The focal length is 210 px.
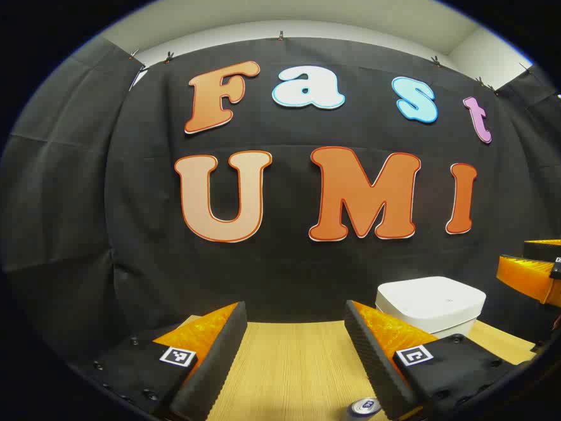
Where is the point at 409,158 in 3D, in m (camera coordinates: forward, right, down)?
(0.567, 0.434, -0.204)

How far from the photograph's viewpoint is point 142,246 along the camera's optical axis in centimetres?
63.3

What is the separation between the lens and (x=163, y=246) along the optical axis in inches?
26.15

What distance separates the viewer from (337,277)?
616mm

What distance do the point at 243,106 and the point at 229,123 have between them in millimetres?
85

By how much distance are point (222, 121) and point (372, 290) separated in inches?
33.19

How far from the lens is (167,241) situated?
2.180ft

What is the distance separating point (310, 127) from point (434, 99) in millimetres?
575

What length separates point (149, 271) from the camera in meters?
0.64

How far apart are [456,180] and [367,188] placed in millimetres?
383

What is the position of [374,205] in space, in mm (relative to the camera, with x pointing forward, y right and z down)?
(588, 293, -21)

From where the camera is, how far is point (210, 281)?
2.152 ft

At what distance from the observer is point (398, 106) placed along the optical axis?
555mm

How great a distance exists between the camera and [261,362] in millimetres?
425

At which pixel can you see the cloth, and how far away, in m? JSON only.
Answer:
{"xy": [369, 85], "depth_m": 0.569}
